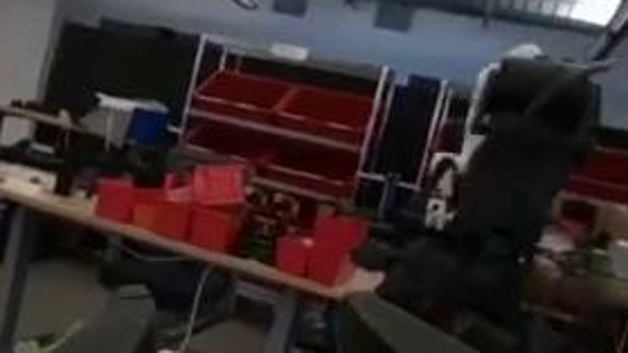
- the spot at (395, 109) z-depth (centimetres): 423.9
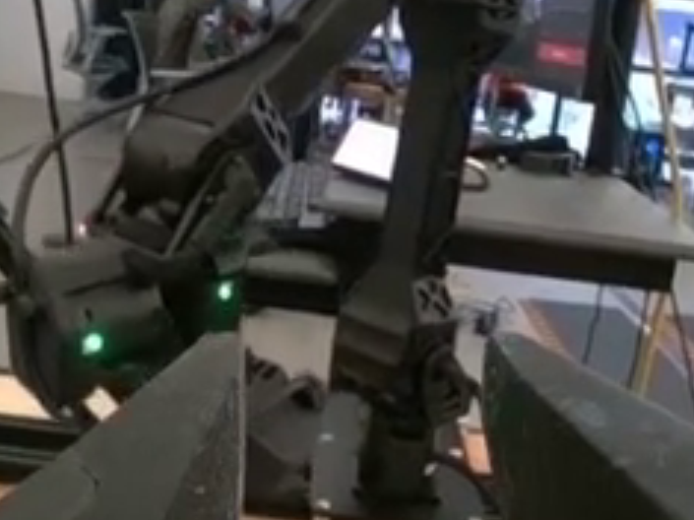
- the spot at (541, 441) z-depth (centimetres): 8.7
